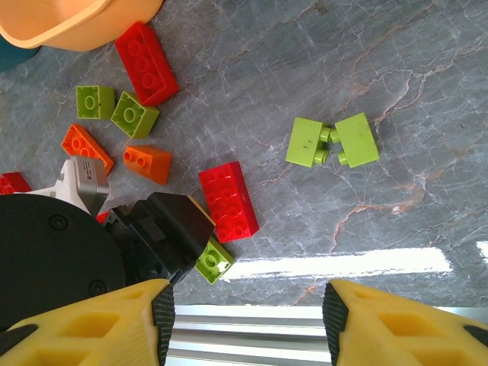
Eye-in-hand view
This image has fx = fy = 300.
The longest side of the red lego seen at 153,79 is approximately 2.7 inches.
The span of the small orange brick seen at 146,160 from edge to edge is 1.7 inches.
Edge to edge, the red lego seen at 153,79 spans 1.5 inches.
